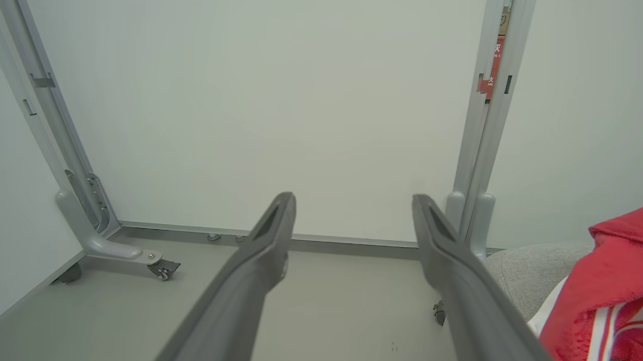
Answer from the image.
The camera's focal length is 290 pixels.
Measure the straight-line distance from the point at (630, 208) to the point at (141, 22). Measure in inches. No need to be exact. 45 in
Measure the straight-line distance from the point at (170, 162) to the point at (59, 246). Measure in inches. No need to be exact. 13 in
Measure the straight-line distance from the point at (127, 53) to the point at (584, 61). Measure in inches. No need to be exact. 36 in
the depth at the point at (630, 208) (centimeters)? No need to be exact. 59 cm
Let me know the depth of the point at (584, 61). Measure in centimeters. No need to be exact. 49 cm
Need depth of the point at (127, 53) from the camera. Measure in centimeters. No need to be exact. 65 cm
